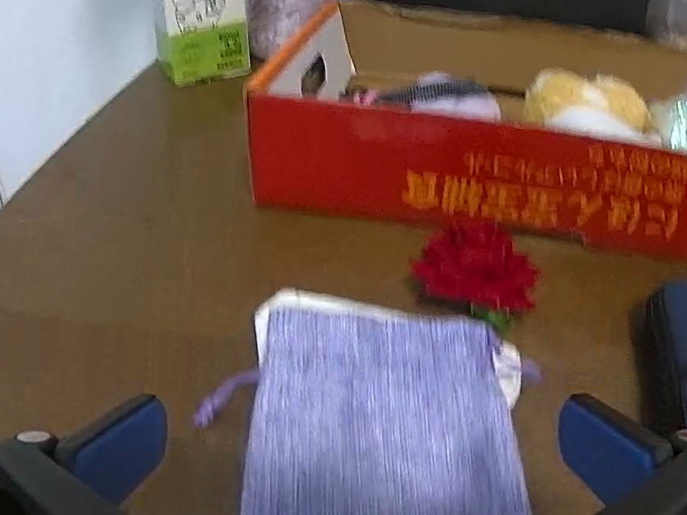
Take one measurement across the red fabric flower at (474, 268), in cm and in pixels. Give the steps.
Actual size ≈ 5.4 cm
Endpoints: (422, 249), (534, 290)
Apparent size = √((534 - 422)² + (290 - 249)²) = 119 px
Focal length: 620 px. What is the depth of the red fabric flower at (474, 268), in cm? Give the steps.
Depth = focal length · actual size / apparent size = 620 · 5.4 / 119 = 28.1 cm
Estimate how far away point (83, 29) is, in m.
0.65
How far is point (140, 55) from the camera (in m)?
0.67
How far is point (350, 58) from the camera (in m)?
0.51
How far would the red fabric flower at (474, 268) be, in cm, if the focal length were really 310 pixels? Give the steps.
Depth = focal length · actual size / apparent size = 310 · 5.4 / 119 = 14.1 cm
